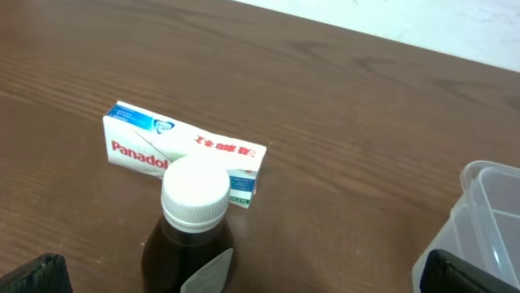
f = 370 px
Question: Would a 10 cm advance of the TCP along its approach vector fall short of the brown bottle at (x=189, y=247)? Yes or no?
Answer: no

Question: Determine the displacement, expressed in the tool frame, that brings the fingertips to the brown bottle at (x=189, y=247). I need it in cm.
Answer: left: 2, down: 5 and forward: 6

